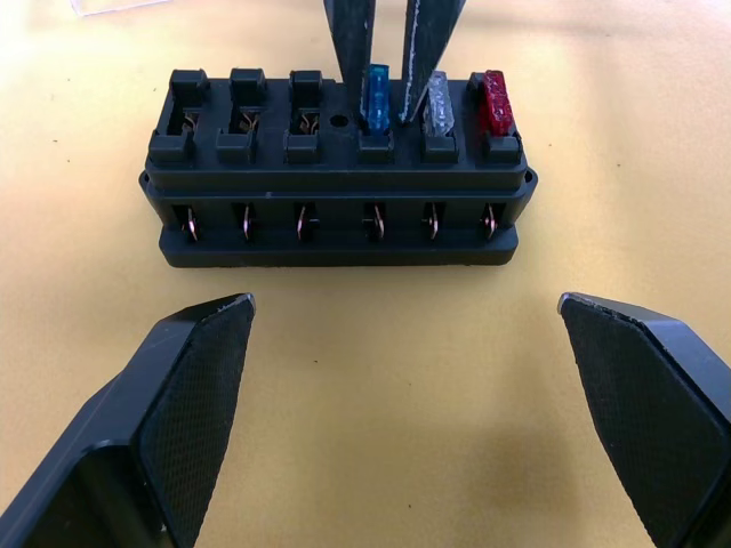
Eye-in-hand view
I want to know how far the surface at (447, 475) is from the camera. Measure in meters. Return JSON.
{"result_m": 0.096}
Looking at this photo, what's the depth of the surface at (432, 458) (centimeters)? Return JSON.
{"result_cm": 9.8}
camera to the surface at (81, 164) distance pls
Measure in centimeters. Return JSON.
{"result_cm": 14.1}
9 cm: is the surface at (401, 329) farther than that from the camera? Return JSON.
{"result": true}
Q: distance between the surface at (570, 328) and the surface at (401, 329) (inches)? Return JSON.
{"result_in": 1.6}
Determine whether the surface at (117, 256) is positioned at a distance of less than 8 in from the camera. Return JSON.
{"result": true}
